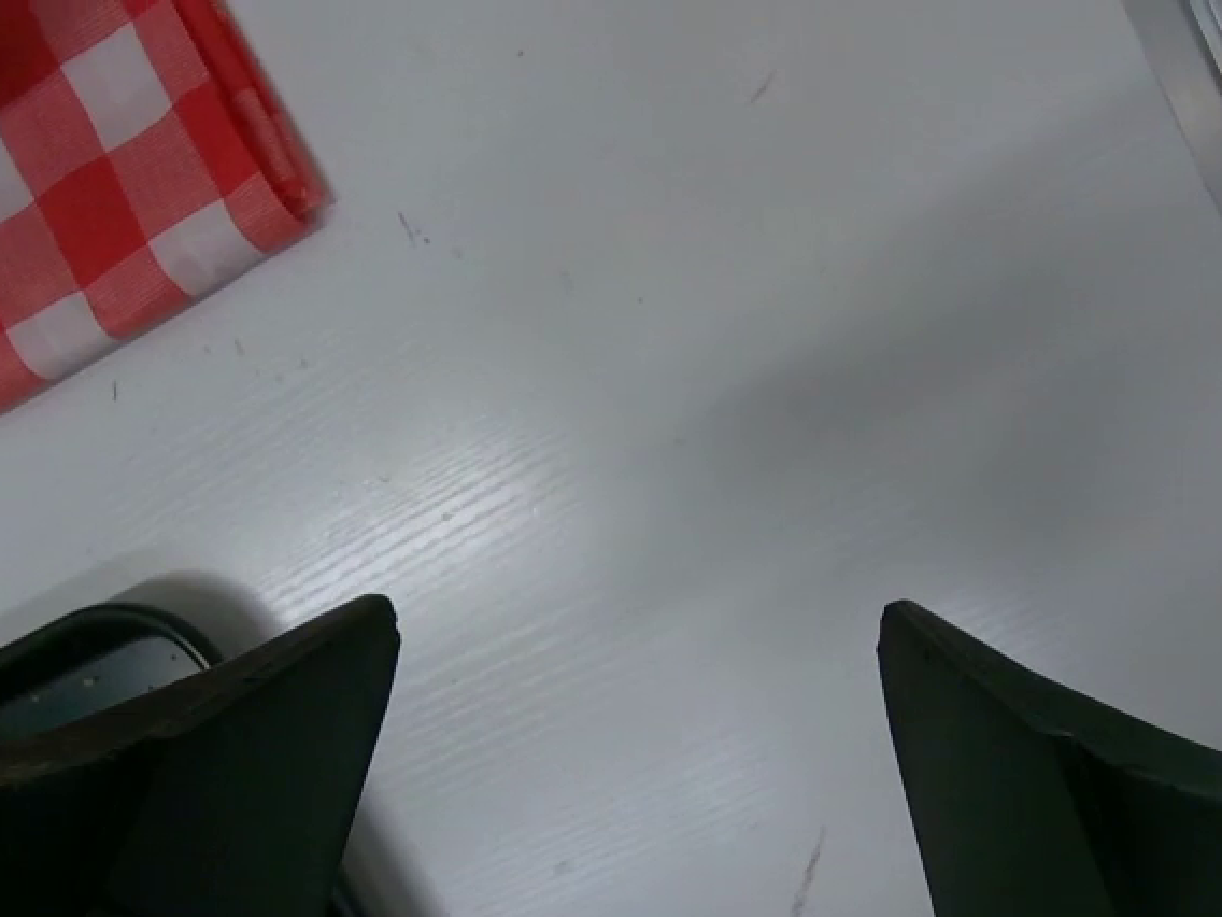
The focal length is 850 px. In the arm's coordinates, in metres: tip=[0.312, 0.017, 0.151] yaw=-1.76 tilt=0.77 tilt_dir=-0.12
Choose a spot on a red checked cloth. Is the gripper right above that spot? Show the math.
Red checked cloth: pixel (134, 171)
Spot straight below the gripper: (678, 523)
Offset right in the image ≈ -0.172 m
Offset up in the image ≈ 0.113 m
Image right, in the arm's axes = (cos(yaw), sin(yaw)) = (cos(-1.76), sin(-1.76)) = (-0.188, -0.982)
Image up, in the arm's axes = (-sin(yaw), cos(yaw)) = (0.982, -0.188)
Move = offset right × image right + offset up × image up = -0.172 × (-0.188, -0.982) + 0.113 × (0.982, -0.188) = (0.143, 0.148) m
Goal = tip + move = (0.312, 0.017) + (0.143, 0.148) = (0.455, 0.165) m
Distance to move = √(0.143² + 0.148²) = 0.206 m
Lined up (within 0.02 m)? 0.206 ≥ 0.02, so no
